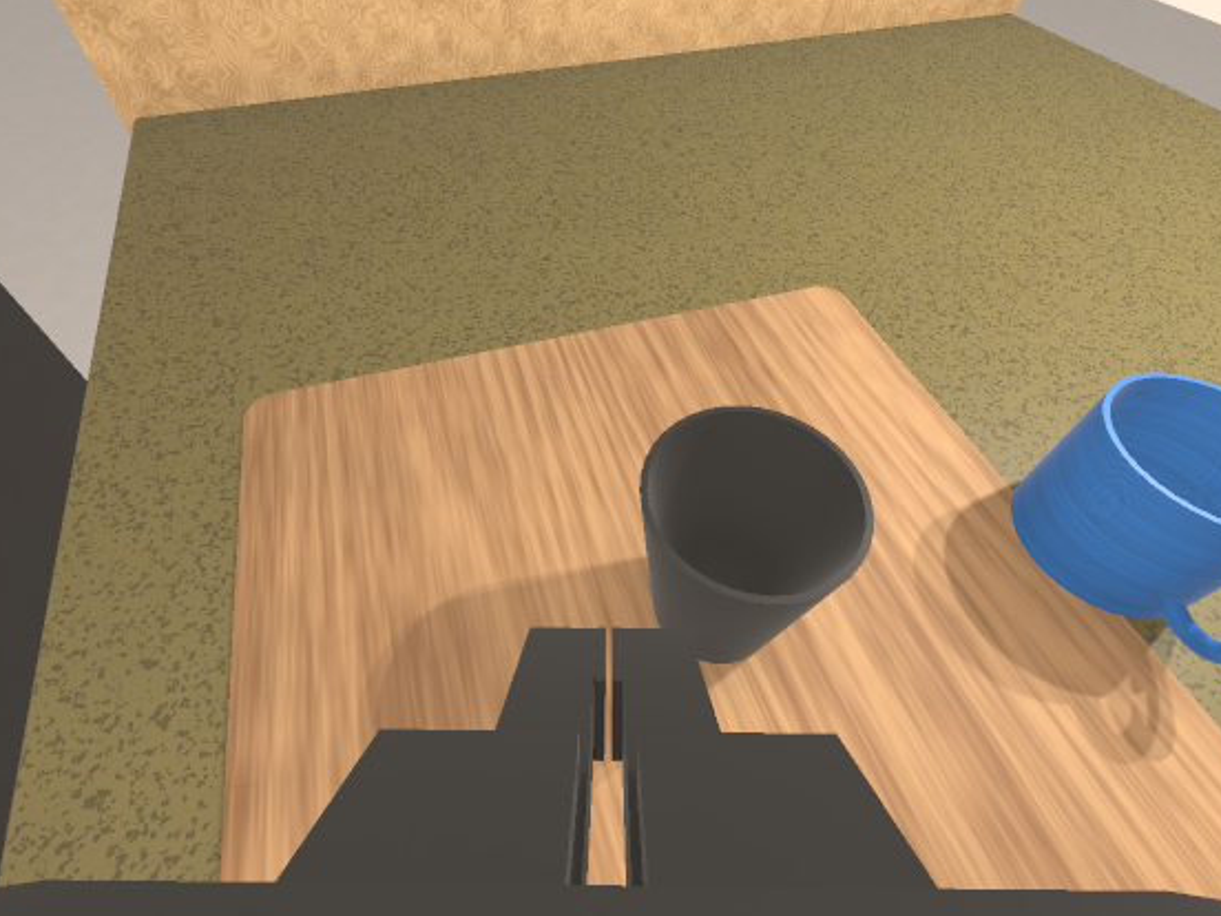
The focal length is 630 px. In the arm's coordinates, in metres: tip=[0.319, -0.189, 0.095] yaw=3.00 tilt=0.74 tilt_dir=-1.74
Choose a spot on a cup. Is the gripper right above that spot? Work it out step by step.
Cup: at (748, 525)
Spot straight below the gripper: (593, 814)
Gap right in the image ≈ 0.072 m
Gap up in the image ≈ 0.118 m
Image right, in the arm's axes = (cos(yaw), sin(yaw)) = (cos(3.00), sin(3.00)) = (-0.990, 0.141)
Image up, in the arm's axes = (-sin(yaw), cos(yaw)) = (-0.141, -0.990)
Move = gap right × image right + gap up × image up = 0.072 × (-0.990, 0.141) + 0.118 × (-0.141, -0.990) = (-0.088, -0.107) m
Target = tip + move = (0.319, -0.189) + (-0.088, -0.107) = (0.231, -0.296) m
Distance to move = √((-0.088)² + (-0.107)²) = 0.139 m
Lined up (within 0.02 m)? 0.139 ≥ 0.02, so no
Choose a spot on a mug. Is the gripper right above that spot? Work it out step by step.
Mug: at (1160, 536)
Spot straight below the gripper: (593, 814)
Gap right in the image ≈ 0.242 m
Gap up in the image ≈ 0.099 m
Image right, in the arm's axes = (cos(yaw), sin(yaw)) = (cos(3.00), sin(3.00)) = (-0.990, 0.141)
Image up, in the arm's axes = (-sin(yaw), cos(yaw)) = (-0.141, -0.990)
Move = gap right × image right + gap up × image up = 0.242 × (-0.990, 0.141) + 0.099 × (-0.141, -0.990) = (-0.254, -0.064) m
Target = tip + move = (0.319, -0.189) + (-0.254, -0.064) = (0.065, -0.253) m
Distance to move = √((-0.254)² + (-0.064)²) = 0.262 m
Lined up (within 0.02 m)? 0.262 ≥ 0.02, so no
